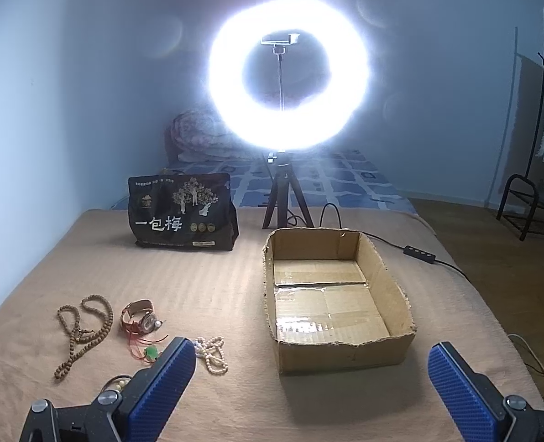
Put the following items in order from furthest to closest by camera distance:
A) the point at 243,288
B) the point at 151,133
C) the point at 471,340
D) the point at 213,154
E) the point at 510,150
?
the point at 510,150
the point at 213,154
the point at 151,133
the point at 243,288
the point at 471,340

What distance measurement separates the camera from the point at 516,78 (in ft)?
4.223

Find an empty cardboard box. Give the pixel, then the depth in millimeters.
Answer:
(334, 297), 416 millimeters

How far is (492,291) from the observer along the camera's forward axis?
90.0 centimetres

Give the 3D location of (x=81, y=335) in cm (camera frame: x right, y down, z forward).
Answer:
(-30.4, 16.1, 33.4)

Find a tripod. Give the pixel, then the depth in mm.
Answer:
(282, 182), 532 mm

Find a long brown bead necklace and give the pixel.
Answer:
(81, 330)

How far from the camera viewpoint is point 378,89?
1.551 m

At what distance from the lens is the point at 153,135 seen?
1.135 metres

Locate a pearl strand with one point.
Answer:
(211,353)

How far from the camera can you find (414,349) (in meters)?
0.312

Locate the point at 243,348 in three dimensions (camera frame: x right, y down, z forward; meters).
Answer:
(-0.040, 0.162, 0.334)

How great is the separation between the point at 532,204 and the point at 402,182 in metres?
0.940

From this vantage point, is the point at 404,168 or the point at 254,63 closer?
the point at 254,63

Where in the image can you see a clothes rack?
(538, 111)

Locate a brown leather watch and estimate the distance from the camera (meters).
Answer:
(138,315), 0.386 meters

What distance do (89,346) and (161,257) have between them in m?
0.245

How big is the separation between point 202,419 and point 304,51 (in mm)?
548

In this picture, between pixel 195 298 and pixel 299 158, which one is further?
pixel 299 158

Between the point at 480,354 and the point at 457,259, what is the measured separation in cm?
103.5

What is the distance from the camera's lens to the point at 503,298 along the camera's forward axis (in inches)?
33.27

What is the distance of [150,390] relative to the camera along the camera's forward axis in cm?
7.0

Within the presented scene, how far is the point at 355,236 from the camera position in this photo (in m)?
0.495
